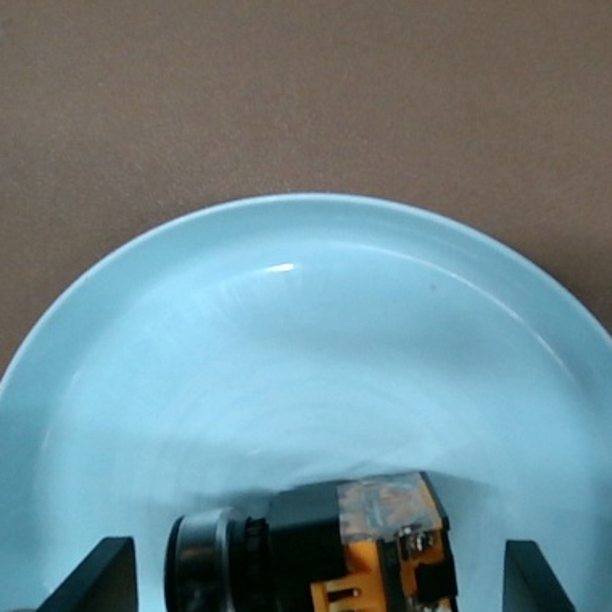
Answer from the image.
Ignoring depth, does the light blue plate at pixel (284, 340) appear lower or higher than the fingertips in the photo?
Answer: higher
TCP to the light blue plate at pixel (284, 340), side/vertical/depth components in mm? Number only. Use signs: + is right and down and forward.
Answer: (-10, -61, 6)
